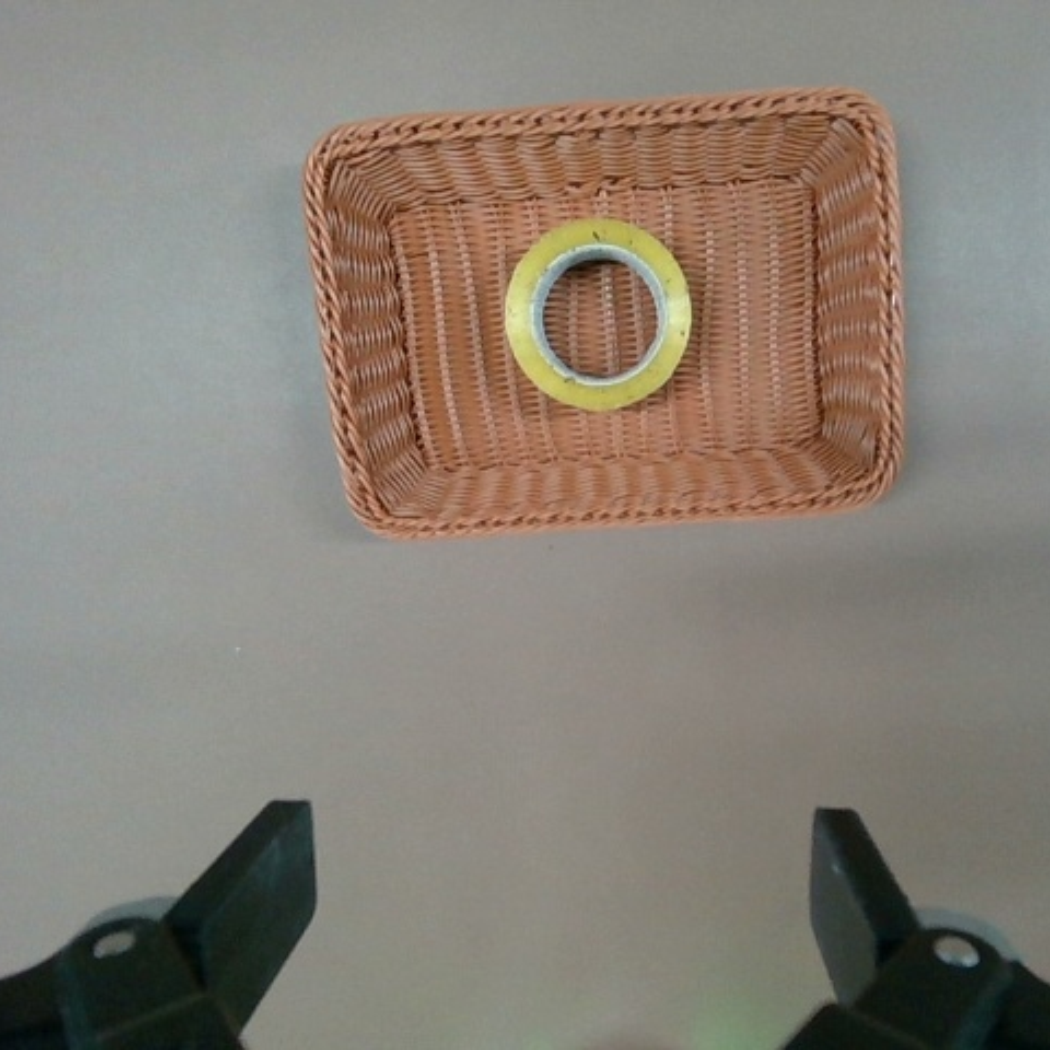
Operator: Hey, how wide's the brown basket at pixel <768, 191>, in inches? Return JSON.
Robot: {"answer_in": 10}
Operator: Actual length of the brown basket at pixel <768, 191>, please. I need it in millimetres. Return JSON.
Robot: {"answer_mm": 346}
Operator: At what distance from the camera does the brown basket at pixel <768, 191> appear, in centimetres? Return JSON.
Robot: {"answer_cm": 55}
